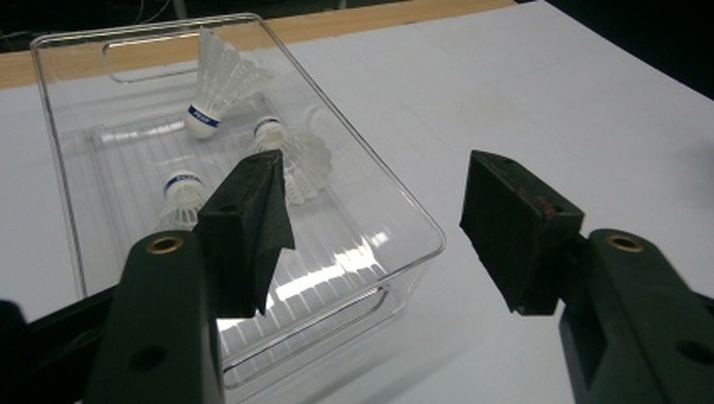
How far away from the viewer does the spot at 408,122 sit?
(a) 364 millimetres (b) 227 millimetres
(a) 364 millimetres
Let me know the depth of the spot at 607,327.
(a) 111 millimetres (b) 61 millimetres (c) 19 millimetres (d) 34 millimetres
(b) 61 millimetres
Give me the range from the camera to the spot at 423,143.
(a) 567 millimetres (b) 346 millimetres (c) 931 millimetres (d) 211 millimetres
(b) 346 millimetres
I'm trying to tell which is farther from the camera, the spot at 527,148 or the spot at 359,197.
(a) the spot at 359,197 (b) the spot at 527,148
(b) the spot at 527,148
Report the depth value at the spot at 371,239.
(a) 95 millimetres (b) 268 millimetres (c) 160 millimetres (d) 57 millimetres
(b) 268 millimetres
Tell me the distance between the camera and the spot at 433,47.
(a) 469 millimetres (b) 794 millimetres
(a) 469 millimetres
